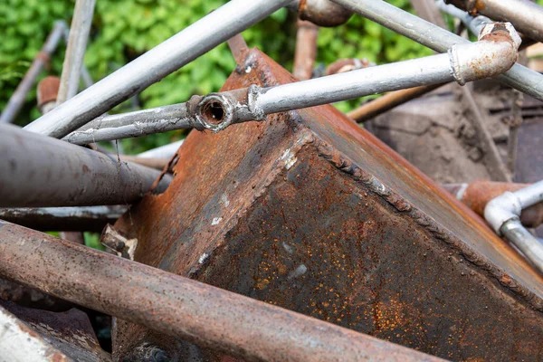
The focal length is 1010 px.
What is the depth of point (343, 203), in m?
0.98
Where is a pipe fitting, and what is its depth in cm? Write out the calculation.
Position in the image: (485, 54)
Opposite edges: (452, 73), (518, 34)
Span in the image = sqrt((518 - 452)**2 + (73 - 34)**2) = 77 px
Actual span ~ 7.4 cm
Distance = focal length * actual span / span in the image = 1010 * 7.4 / 77 = 97.1 cm
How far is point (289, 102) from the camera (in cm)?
98.0
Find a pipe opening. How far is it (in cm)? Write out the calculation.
Position in the image: (214, 112)
Opposite edges: (209, 95), (221, 129)
Span in the image = sqrt((221 - 209)**2 + (129 - 95)**2) = 36 px
Actual span ~ 3.6 cm
Distance = focal length * actual span / span in the image = 1010 * 3.6 / 36 = 101.0 cm
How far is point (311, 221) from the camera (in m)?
0.98
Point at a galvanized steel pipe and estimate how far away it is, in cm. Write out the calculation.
Position in the image: (312, 92)
Opposite edges: (66, 139), (515, 49)
Span in the image = sqrt((515 - 66)**2 + (139 - 49)**2) = 458 px
Actual span ~ 44.7 cm
Distance = focal length * actual span / span in the image = 1010 * 44.7 / 458 = 98.6 cm
